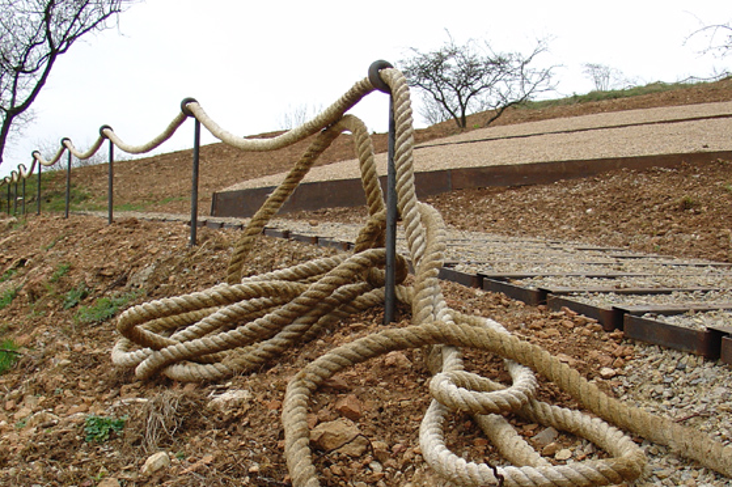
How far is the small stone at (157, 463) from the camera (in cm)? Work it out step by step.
Endpoints: (140, 471), (169, 457)
True size: about 10.3 cm
Apparent size = sqrt((169 - 140)^2 + (471 - 457)^2) = 32 px
Focal length: about 780 px
Distance = focal length * true size / apparent size = 780 * 10.3 / 32 = 251.1 cm
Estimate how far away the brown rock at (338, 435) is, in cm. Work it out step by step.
Endpoints: (311, 444), (354, 423)
True size: about 15.0 cm
Apparent size = sqrt((354 - 311)^2 + (444 - 423)^2) = 48 px
Distance = focal length * true size / apparent size = 780 * 15.0 / 48 = 243.8 cm
